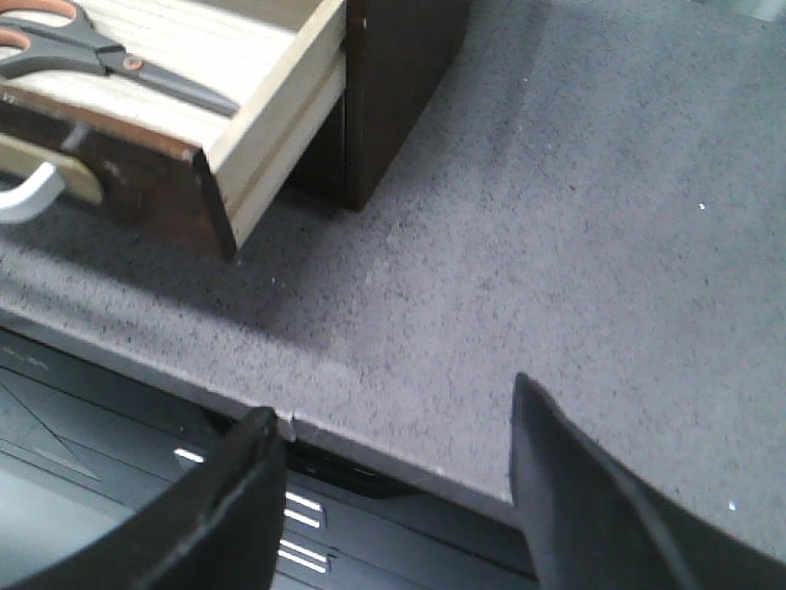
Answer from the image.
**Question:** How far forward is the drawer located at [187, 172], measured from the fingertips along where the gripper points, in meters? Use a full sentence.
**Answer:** Only counting the approach direction, the drawer located at [187, 172] is forward of the fingertip plane by 0.152 m.

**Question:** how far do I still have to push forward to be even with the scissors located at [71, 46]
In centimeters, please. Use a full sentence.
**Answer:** The along-axis distance from the fingertips to the scissors located at [71, 46] works out to 29.3 cm.

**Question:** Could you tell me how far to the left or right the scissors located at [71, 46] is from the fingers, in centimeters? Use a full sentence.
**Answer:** In the left-right direction, the scissors located at [71, 46] is displaced from the claw by 19.6 cm left.

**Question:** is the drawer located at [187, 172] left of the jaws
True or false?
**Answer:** True

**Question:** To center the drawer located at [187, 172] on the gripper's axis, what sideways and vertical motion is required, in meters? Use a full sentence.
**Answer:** To line the gripper up with the drawer located at [187, 172] in its own frame, it should move 0.088 m left and 0.025 m up.

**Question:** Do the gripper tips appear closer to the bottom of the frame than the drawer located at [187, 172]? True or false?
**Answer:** True.

